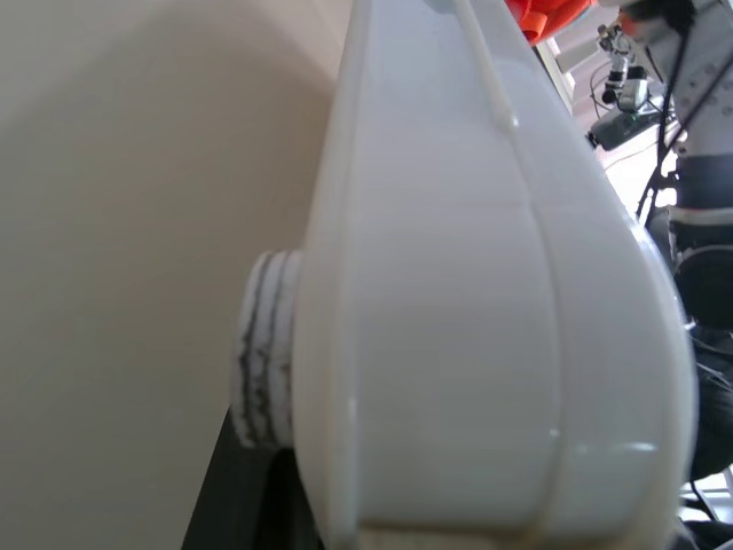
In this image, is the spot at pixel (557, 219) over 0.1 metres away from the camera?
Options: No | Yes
No
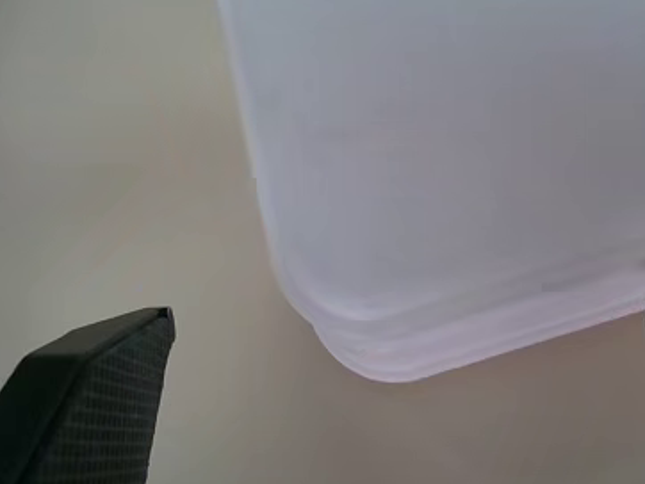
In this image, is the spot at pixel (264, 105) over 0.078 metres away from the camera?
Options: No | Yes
Yes
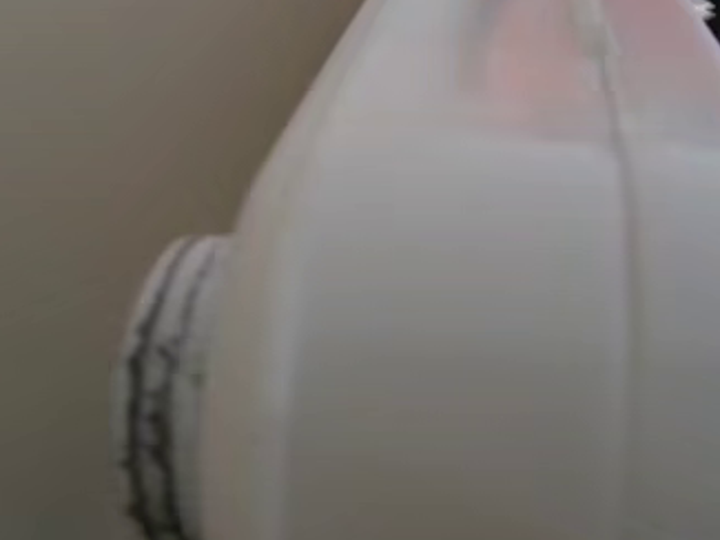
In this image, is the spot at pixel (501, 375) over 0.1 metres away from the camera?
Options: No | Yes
No
